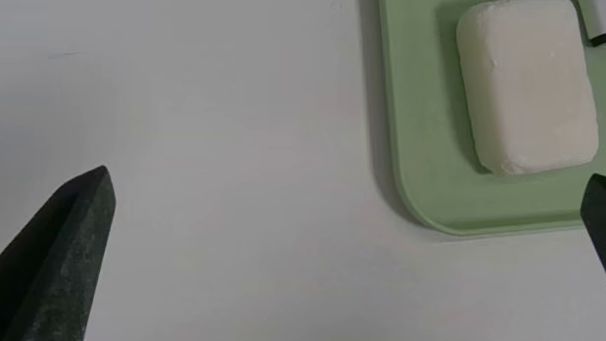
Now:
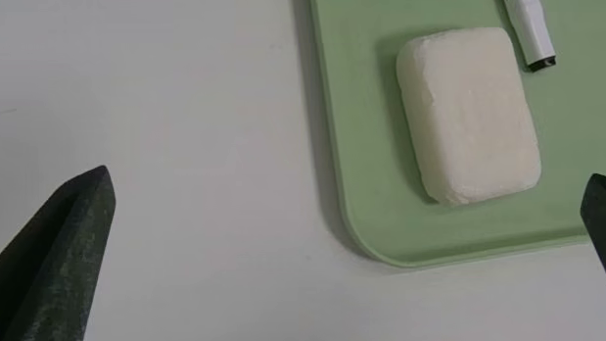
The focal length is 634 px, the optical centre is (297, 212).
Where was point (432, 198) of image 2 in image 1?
[485, 168]
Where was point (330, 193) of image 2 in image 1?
[383, 157]
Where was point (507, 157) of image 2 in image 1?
[566, 130]
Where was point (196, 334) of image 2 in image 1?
[244, 289]
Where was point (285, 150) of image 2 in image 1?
[341, 111]
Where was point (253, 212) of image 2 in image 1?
[306, 170]
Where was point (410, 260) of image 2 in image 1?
[459, 229]
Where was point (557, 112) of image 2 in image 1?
out of view
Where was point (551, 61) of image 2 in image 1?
out of view
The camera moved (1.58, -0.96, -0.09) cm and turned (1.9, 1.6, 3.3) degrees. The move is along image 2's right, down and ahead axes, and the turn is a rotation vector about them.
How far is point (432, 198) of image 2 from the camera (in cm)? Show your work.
In image 1: (485, 168)
Lens distortion: small
Corrected for the turn = (485, 168) rotated by (-1.9, -1.6, -3.3) degrees = (463, 179)
Shift in x = 463 - 432 = 31 px
Pixels from centre = 463 - 297 = 166 px
Depth = (focal length × move right - pixels from centre × move ahead) / shift = (634 × 1.58 - 166 × (-0.09)) / 31 = (1001.72 - (-14.94)) / 31 = 1016.66 / 31 = 32.8 cm
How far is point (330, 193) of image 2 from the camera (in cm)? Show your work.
In image 1: (383, 157)
Lens distortion: small
Corrected for the turn = (383, 157) rotated by (-1.9, -1.6, -3.3) degrees = (362, 174)
Shift in x = 362 - 330 = 32 px
Pixels from centre = 362 - 297 = 65 px
Depth = (focal length × move right - pixels from centre × move ahead) / shift = (634 × 1.58 - 65 × (-0.09)) / 32 = (1001.72 - (-5.85)) / 32 = 1007.57 / 32 = 31.5 cm
